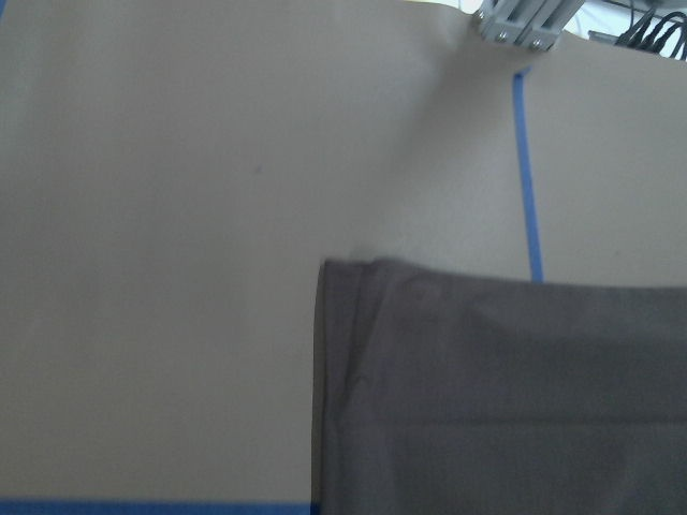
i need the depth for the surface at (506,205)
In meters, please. ~0.332 meters
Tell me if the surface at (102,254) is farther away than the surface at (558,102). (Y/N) N
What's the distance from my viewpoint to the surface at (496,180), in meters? ~0.334 meters
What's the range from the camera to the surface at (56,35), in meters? ~0.276 meters
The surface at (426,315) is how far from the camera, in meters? ~0.299 meters
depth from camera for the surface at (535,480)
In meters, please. ~0.298 meters
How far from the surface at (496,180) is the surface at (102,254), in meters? ~0.245 meters
